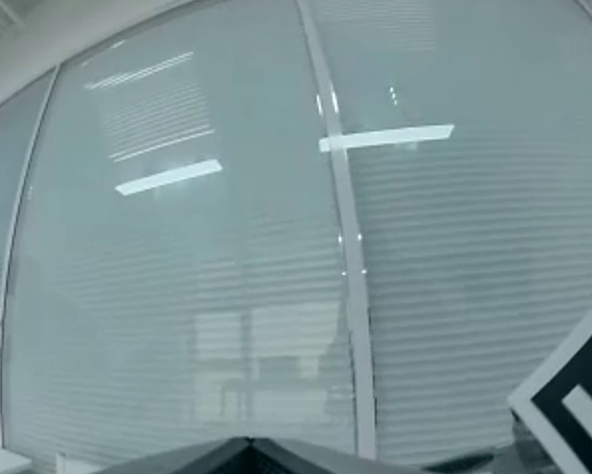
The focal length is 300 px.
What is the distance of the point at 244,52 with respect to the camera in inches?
33.29

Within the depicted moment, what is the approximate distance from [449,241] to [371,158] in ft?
0.80

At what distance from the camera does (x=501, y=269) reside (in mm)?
566

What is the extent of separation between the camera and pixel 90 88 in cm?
93.0

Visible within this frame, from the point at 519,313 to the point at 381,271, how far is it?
29.4cm

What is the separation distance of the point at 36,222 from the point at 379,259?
3.297 feet

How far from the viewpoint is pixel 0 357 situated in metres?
0.61

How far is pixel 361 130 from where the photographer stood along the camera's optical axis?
0.70m

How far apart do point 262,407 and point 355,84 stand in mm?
786

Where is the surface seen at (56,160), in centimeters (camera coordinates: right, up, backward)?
(-79.3, 29.5, -83.3)

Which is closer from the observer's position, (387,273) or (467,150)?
(387,273)

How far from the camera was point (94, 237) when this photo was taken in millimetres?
702

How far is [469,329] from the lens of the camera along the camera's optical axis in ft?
1.76

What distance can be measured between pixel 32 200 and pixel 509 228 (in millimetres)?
1342

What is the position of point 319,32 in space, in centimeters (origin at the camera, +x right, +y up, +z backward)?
(8.5, 60.4, -83.7)

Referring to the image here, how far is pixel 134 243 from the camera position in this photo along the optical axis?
0.68 m

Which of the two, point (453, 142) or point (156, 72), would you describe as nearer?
point (453, 142)

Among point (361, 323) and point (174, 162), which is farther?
point (174, 162)

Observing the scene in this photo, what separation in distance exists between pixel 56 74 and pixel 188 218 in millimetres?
1085

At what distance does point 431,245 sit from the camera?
0.60 metres

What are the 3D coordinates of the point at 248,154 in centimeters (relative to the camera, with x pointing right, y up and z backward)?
(-11.0, 20.0, -71.6)
